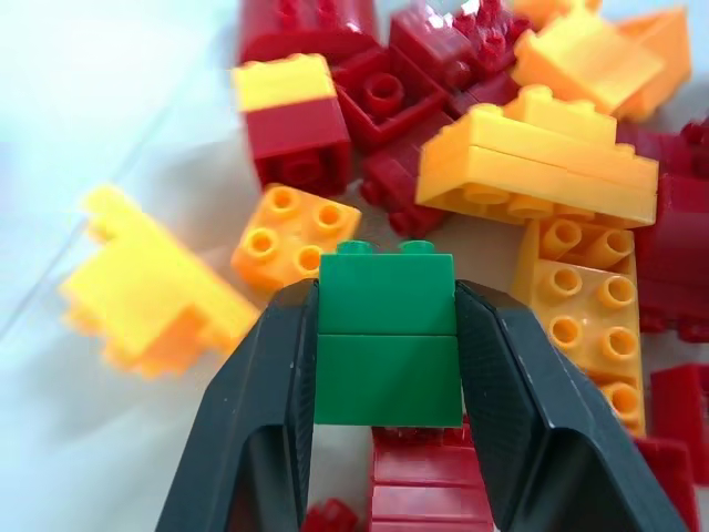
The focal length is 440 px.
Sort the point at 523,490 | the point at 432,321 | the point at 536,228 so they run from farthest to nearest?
the point at 536,228 > the point at 432,321 > the point at 523,490

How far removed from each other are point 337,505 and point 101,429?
72 mm

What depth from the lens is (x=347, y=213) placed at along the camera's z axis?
129 millimetres

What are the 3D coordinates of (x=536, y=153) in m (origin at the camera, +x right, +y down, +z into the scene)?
(0.048, -0.030, 0.113)

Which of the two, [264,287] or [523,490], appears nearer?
[523,490]

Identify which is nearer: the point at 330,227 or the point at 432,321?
the point at 432,321

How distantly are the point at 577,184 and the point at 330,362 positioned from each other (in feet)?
0.26

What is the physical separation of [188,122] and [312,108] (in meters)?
0.07

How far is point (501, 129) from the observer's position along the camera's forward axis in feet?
0.37

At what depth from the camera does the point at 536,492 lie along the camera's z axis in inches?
2.41

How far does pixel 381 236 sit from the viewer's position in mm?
145

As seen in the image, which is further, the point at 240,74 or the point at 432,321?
the point at 240,74

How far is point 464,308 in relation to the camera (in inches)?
3.36

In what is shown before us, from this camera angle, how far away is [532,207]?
11.5 centimetres

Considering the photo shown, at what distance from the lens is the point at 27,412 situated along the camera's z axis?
0.418 feet

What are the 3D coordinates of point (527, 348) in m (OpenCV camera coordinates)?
(0.026, 0.012, 0.065)

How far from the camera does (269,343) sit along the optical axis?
0.07 m

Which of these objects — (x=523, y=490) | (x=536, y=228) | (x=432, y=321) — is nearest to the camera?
(x=523, y=490)

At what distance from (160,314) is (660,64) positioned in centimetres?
16.6

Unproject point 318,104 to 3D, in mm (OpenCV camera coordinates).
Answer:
(-11, -50, 133)

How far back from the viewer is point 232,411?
5.9 centimetres

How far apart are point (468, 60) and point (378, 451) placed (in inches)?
4.94

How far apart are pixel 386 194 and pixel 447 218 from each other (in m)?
0.02
